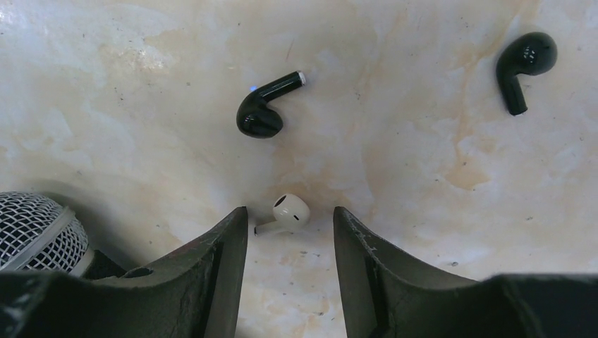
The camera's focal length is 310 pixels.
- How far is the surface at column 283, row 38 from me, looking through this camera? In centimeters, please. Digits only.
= 11
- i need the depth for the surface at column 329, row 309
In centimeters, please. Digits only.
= 19
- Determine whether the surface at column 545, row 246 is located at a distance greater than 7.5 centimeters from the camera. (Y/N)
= Y
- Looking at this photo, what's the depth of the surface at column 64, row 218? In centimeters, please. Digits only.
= 13
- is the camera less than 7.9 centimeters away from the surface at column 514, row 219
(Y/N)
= N
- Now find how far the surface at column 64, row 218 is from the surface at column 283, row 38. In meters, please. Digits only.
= 0.12
